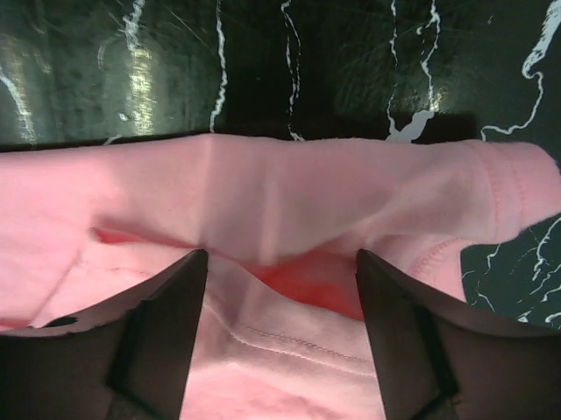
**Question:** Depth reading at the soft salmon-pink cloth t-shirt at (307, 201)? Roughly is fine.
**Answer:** It's roughly 125 mm from the lens.

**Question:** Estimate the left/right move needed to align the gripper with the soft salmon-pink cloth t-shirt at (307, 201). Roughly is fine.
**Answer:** Estimate: 10 mm right.

